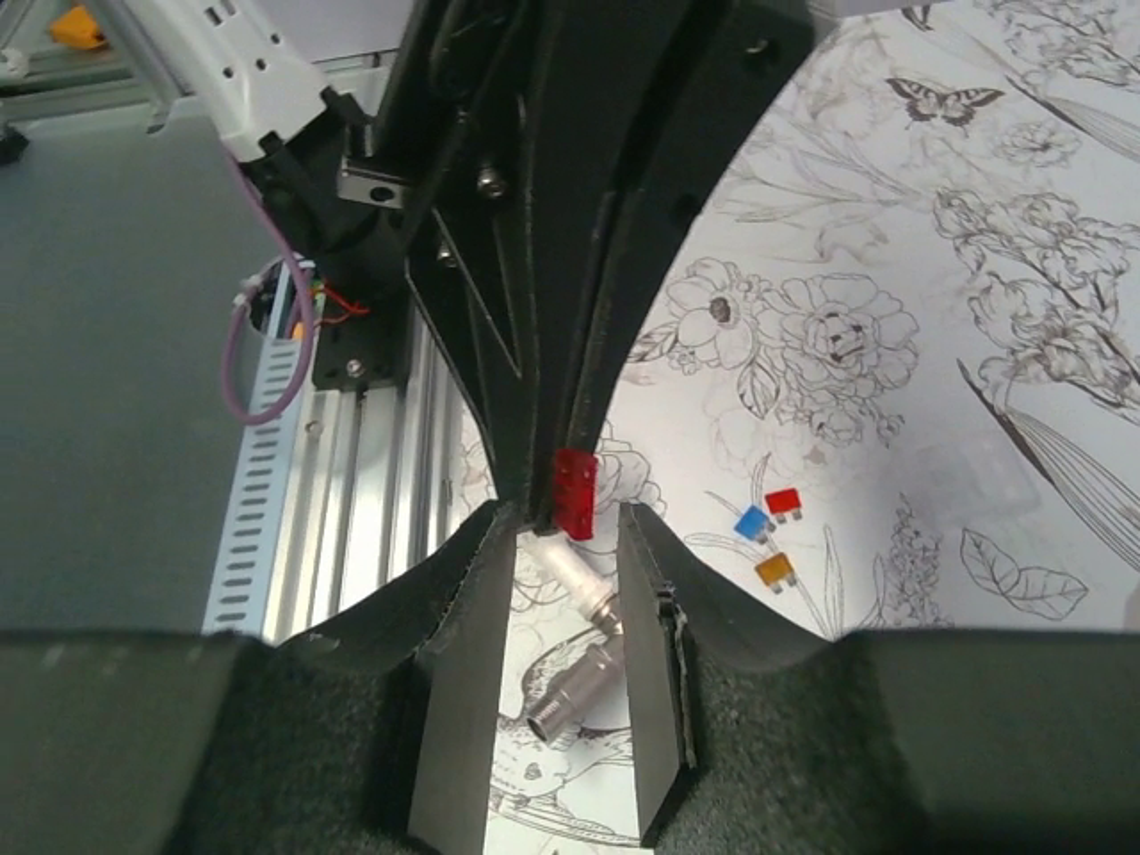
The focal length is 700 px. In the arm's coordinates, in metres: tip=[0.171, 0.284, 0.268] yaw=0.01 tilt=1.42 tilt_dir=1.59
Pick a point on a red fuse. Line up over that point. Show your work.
Red fuse: pixel (576, 467)
Where the gripper would land: (555, 534)
Gap right in the picture ≈ 0.005 m
Gap up in the picture ≈ 0.013 m
Picture right, in the arm's axes = (cos(yaw), sin(yaw)) = (cos(0.01), sin(0.01)) = (1.000, 0.010)
Picture up, in the arm's axes = (-sin(yaw), cos(yaw)) = (-0.010, 1.000)
Move = gap right * picture right + gap up * picture up = 0.005 * (1.000, 0.010) + 0.013 * (-0.010, 1.000) = (0.005, 0.013) m
Target = tip + move = (0.171, 0.284) + (0.005, 0.013) = (0.176, 0.297) m
Distance to move = sqrt(0.005^2 + 0.013^2) = 0.014 m
Lined up already (within 0.02 m)? 0.014 < 0.02, so yes
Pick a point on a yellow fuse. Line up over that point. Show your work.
Yellow fuse: pixel (773, 570)
Where the gripper would land: (555, 534)
Gap right in the picture ≈ 0.091 m
Gap up in the picture ≈ 0.077 m, ignoring height (the point only appears below the landing spot because of the viewpoint)
Picture right, in the arm's axes = (cos(yaw), sin(yaw)) = (cos(0.01), sin(0.01)) = (1.000, 0.010)
Picture up, in the arm's axes = (-sin(yaw), cos(yaw)) = (-0.010, 1.000)
Move = gap right * picture right + gap up * picture up = 0.091 * (1.000, 0.010) + 0.077 * (-0.010, 1.000) = (0.090, 0.078) m
Target = tip + move = (0.171, 0.284) + (0.090, 0.078) = (0.261, 0.362) m
Distance to move = sqrt(0.090^2 + 0.078^2) = 0.119 m
Lined up already (within 0.02 m)? 0.119 >= 0.02, so no
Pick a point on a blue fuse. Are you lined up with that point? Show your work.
Blue fuse: pixel (754, 526)
Where the gripper would land: (555, 534)
Gap right in the picture ≈ 0.083 m
Gap up in the picture ≈ 0.105 m
Picture right, in the arm's axes = (cos(yaw), sin(yaw)) = (cos(0.01), sin(0.01)) = (1.000, 0.010)
Picture up, in the arm's axes = (-sin(yaw), cos(yaw)) = (-0.010, 1.000)
Move = gap right * picture right + gap up * picture up = 0.083 * (1.000, 0.010) + 0.105 * (-0.010, 1.000) = (0.082, 0.106) m
Target = tip + move = (0.171, 0.284) + (0.082, 0.106) = (0.253, 0.390) m
Distance to move = sqrt(0.082^2 + 0.106^2) = 0.134 m
Lined up (within 0.02 m)? 0.134 >= 0.02, so no
